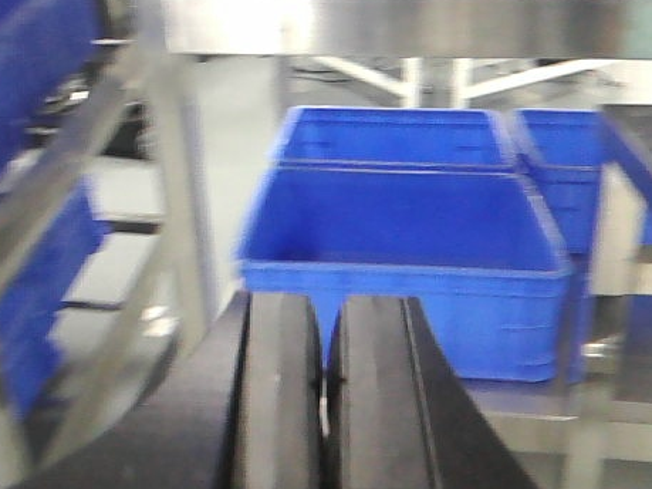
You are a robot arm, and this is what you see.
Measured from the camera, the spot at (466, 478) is 7.3 cm away.
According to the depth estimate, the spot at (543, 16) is 64.2 cm from the camera.
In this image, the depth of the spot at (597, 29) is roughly 64.4 cm.
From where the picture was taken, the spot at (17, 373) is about 113.2 cm away.
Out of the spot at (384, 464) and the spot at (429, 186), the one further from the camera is the spot at (429, 186).
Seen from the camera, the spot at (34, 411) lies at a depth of 118.7 cm.
